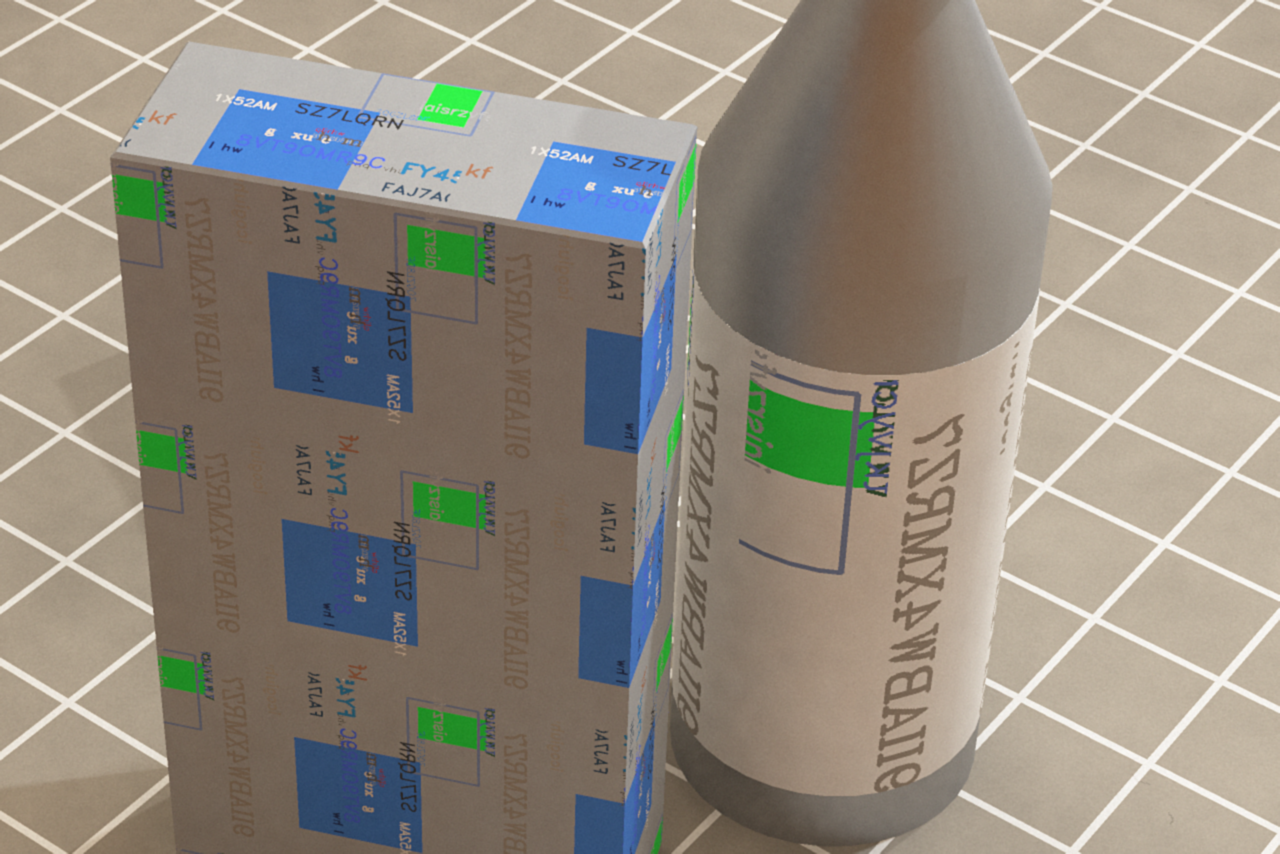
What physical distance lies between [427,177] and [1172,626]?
254mm

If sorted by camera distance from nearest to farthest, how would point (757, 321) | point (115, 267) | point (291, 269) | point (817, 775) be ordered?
point (291, 269) → point (757, 321) → point (817, 775) → point (115, 267)

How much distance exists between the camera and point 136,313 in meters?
0.541

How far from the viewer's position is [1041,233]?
571 mm

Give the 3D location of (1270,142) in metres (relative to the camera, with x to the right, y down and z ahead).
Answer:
(0.170, -0.077, 0.849)

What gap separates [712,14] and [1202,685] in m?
0.286

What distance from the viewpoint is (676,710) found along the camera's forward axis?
0.658 m

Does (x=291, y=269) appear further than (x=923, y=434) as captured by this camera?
No

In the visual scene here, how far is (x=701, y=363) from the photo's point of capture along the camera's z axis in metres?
0.593

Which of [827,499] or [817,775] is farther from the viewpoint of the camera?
[817,775]

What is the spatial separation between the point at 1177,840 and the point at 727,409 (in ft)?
0.473

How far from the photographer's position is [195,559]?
575 mm

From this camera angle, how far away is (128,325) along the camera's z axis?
54.3 cm

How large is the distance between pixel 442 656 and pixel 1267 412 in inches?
10.52

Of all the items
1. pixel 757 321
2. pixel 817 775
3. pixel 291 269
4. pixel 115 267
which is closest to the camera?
pixel 291 269

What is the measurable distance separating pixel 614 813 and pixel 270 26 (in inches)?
14.01

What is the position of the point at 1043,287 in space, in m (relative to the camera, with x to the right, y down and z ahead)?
(0.102, -0.035, 0.796)

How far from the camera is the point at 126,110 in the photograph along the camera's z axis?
33.24 inches

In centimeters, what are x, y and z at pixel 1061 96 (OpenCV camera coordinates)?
(11.6, -9.1, 86.3)

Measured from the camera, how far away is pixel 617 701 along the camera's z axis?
1.874 ft

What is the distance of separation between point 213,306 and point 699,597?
0.135 metres

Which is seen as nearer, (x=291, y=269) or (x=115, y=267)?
(x=291, y=269)

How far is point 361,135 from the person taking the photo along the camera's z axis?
1.726 ft
